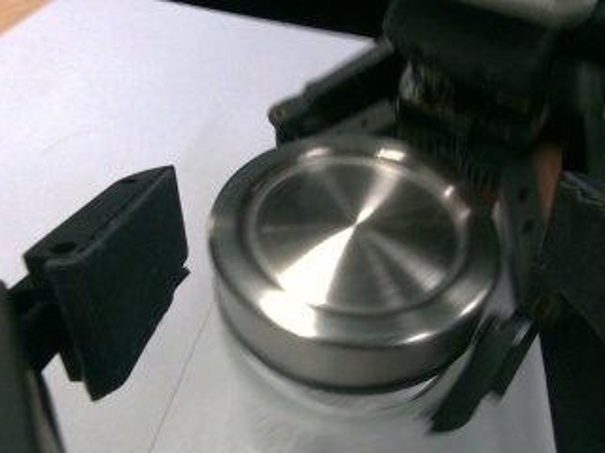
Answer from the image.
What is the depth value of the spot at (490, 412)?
Estimated at 21.6 centimetres.

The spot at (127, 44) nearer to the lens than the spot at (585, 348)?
no

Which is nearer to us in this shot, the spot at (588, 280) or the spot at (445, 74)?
The spot at (588, 280) is the nearer one.

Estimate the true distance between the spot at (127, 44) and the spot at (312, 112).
roughly 36.0 centimetres

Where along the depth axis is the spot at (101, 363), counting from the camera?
Depth: 7.5 centimetres.

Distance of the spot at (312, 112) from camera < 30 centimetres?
yes

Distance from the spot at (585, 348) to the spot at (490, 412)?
Around 7.4 centimetres, point to point.

